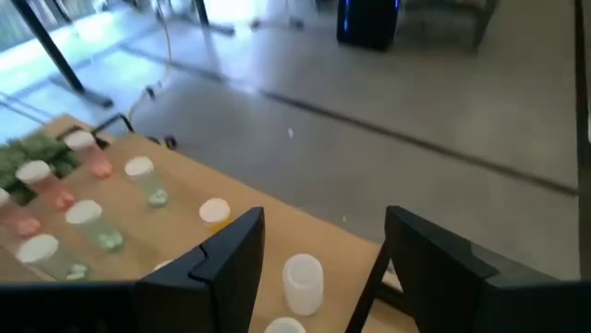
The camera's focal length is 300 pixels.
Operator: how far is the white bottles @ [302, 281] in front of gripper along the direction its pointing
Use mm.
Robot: 93 mm
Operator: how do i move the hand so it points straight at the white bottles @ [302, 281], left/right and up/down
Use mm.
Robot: left by 10 mm; down by 112 mm
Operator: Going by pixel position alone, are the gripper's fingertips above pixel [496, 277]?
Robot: yes
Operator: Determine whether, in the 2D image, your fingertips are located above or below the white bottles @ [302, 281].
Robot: above
